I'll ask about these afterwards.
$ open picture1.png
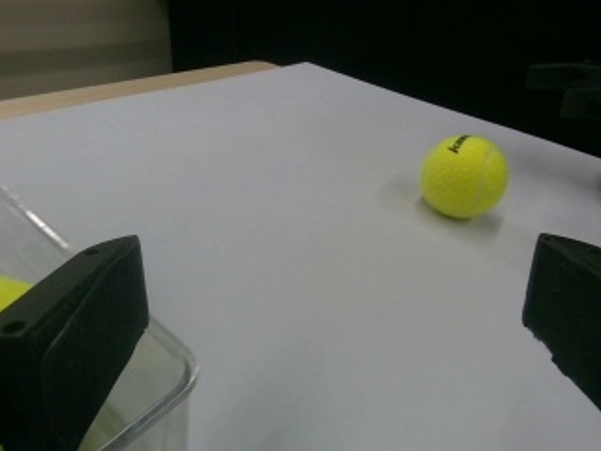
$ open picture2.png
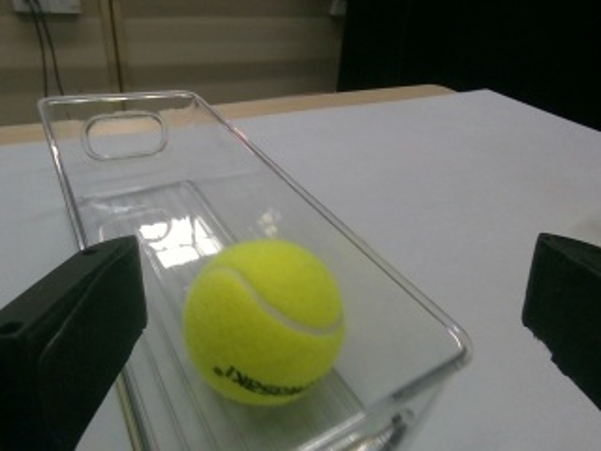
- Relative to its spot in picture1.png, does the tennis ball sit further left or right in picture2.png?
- Left
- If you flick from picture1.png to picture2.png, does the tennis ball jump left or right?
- Left
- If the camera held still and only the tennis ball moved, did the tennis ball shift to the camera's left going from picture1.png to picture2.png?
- Yes
